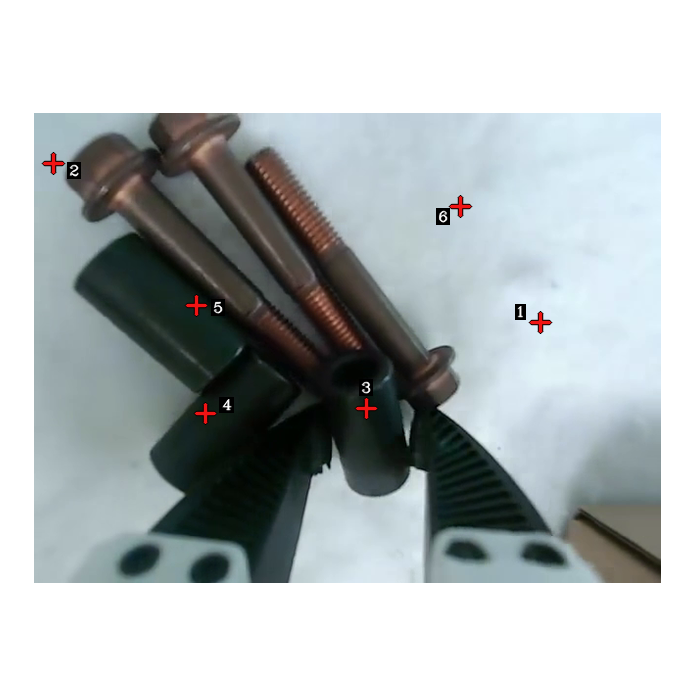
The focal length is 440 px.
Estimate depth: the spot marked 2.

9.5 cm

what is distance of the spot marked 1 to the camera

13.2 cm

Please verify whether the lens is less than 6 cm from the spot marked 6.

no

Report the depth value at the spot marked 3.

10.3 cm

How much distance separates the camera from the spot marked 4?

9.9 cm

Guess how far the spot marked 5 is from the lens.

9.4 cm

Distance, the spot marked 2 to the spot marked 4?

6.3 cm

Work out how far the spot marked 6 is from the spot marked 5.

7.3 cm

